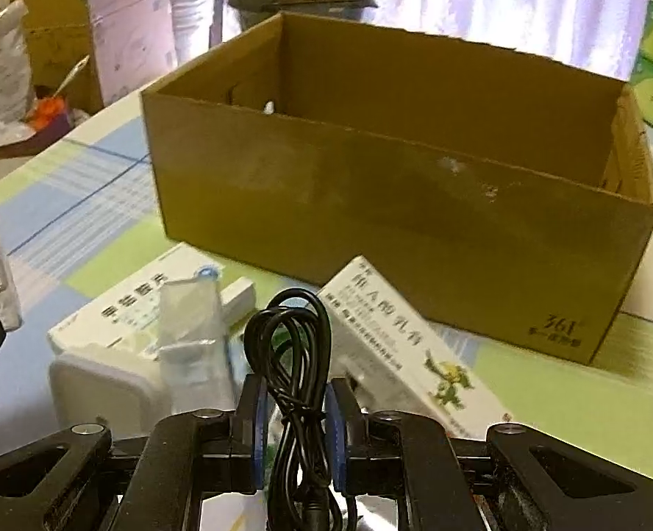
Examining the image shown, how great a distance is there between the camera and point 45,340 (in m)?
0.373

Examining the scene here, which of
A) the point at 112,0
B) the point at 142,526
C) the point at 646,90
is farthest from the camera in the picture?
the point at 112,0

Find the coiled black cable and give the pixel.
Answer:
(295, 383)

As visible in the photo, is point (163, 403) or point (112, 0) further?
point (112, 0)

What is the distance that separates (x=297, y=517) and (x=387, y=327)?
197mm

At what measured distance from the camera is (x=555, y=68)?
0.479 metres

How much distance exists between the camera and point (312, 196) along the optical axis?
390 mm

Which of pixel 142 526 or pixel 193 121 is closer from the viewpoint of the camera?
pixel 142 526

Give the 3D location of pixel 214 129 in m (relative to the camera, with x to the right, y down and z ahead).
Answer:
(-0.081, -0.099, 0.385)

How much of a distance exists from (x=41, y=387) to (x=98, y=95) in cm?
124.7

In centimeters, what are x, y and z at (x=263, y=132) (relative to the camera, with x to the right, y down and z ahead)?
(-4.3, -9.2, 37.1)

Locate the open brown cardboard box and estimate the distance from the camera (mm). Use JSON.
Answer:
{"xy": [401, 192], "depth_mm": 358}

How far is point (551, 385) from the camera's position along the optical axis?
1.212 feet

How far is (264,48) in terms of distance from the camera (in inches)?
21.13

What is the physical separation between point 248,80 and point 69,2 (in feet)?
3.552

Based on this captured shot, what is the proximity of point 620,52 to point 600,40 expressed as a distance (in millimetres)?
70

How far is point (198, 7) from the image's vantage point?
1608 mm

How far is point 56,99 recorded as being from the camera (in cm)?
127.8

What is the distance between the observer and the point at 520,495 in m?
0.080
